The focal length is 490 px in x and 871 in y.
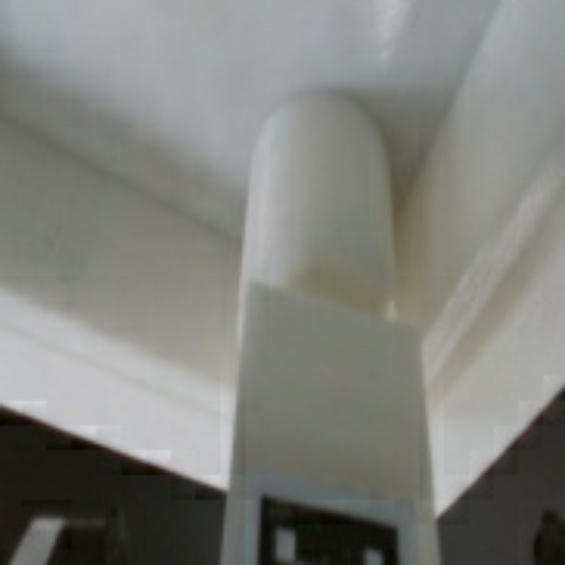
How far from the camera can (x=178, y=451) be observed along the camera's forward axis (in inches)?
4.86

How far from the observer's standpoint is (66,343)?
0.105m

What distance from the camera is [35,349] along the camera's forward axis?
0.106m

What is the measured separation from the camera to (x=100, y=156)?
0.113 meters

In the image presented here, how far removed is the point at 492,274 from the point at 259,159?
0.048 m

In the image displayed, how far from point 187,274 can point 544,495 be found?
5.82 inches

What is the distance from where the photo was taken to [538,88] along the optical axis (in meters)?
0.081

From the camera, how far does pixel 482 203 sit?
8.9 centimetres

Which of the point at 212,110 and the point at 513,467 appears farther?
the point at 513,467

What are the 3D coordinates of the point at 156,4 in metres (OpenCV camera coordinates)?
(-0.024, -0.030, 0.096)

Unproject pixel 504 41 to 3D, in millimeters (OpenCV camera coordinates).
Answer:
(41, -25, 89)

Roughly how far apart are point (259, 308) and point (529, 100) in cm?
5.0

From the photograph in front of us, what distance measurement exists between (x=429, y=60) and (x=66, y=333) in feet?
0.263

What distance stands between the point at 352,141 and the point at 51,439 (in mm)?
145

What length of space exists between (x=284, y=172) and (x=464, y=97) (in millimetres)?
37

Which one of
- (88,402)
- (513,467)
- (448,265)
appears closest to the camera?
(448,265)

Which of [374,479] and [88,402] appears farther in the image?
[88,402]

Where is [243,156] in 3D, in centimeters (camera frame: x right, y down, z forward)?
(-0.9, -1.6, 11.0)

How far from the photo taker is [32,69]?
0.104 metres

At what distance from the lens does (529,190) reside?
3.12 inches

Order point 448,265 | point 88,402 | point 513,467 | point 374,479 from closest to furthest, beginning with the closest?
point 374,479
point 448,265
point 88,402
point 513,467

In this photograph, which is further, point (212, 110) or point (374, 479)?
point (212, 110)

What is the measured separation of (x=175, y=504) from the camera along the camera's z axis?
20.8cm
